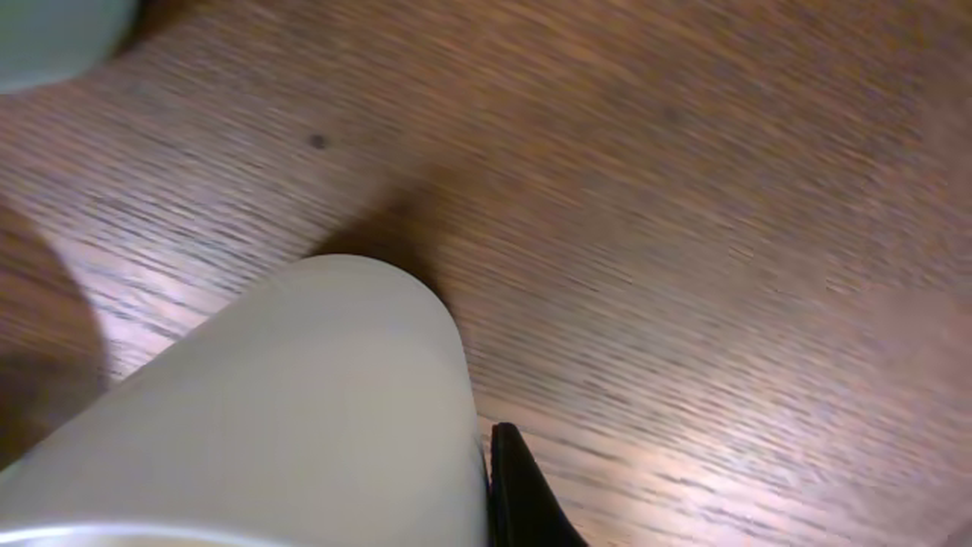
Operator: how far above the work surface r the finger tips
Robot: About 1.5 in
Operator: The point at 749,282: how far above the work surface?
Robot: About 0.0 in
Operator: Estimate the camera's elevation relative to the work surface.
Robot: About 4.4 in
